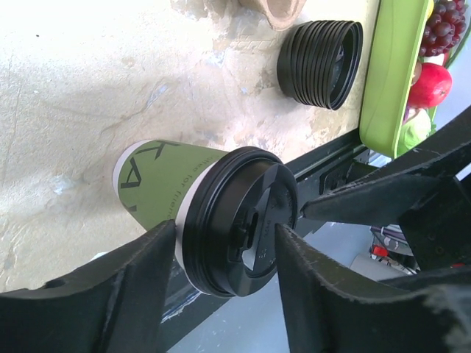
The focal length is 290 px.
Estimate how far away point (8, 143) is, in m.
0.164
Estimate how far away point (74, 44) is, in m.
0.174
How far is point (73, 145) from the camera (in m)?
0.190
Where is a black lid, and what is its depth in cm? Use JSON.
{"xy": [246, 195], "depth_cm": 14.1}
